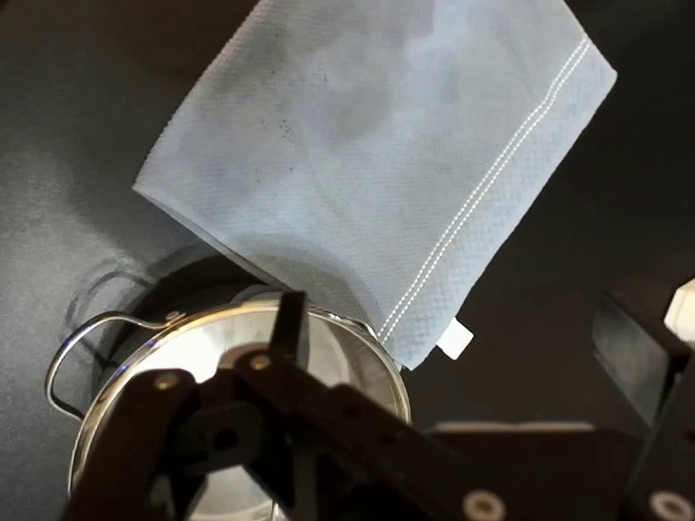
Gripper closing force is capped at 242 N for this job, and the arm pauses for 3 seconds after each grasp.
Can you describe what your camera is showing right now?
A shiny metal pot with a looped handle sits beside a grey-blue cloth with white stitching on a dark surface, with dark gripper parts in the foreground.
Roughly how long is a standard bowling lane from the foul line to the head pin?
It's about 18 metres, or 60 feet, long.
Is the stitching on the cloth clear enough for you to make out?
Yes, it's clearly visible.
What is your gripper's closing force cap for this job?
242 N
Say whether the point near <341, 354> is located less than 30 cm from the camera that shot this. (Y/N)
N.
